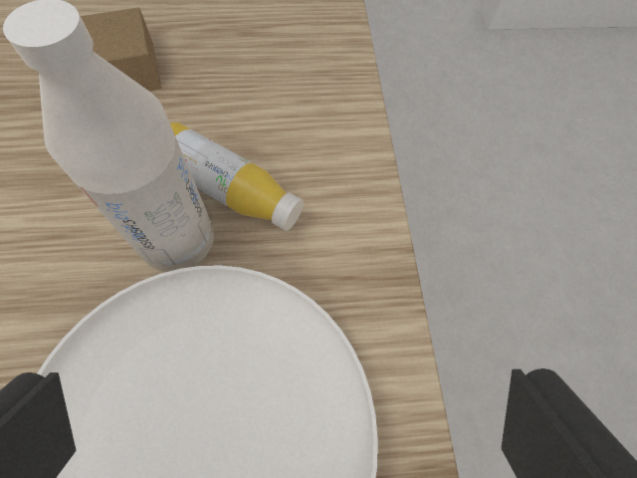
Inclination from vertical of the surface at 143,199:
0 degrees
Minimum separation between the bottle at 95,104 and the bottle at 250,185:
1.0 cm
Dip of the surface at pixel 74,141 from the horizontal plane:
65 degrees
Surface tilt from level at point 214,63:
0 degrees
